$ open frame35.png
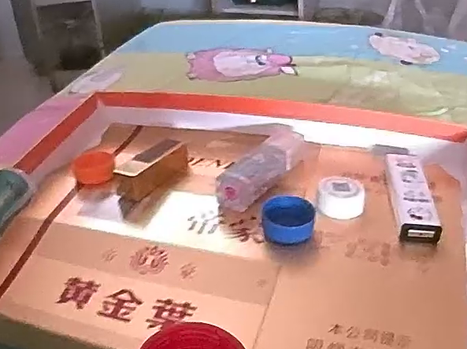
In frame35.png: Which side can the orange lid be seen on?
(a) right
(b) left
b
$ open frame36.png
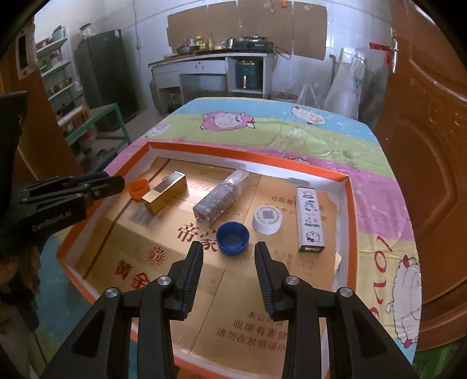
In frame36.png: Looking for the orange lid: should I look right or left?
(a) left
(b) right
a
